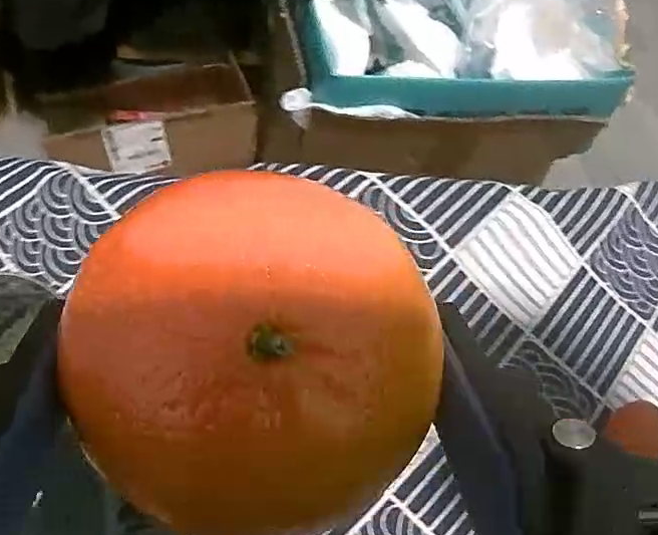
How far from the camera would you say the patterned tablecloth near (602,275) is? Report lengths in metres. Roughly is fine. 0.42 meters
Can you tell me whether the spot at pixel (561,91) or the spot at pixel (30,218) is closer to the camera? the spot at pixel (30,218)
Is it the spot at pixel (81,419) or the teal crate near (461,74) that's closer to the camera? the spot at pixel (81,419)
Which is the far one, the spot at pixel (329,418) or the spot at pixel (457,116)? the spot at pixel (457,116)
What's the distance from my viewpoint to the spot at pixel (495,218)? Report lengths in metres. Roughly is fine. 0.41 meters
